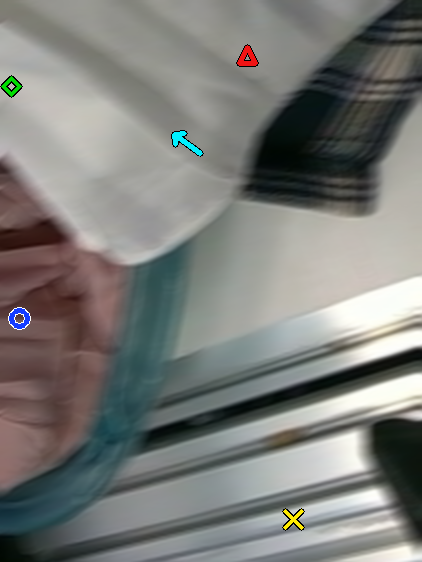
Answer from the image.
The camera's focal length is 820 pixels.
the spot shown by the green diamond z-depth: 164 millimeters
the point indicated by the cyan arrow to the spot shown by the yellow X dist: 300 millimeters
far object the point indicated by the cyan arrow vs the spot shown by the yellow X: the spot shown by the yellow X
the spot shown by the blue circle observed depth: 399 millimeters
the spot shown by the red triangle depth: 184 millimeters
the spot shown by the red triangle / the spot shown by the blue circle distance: 246 millimeters
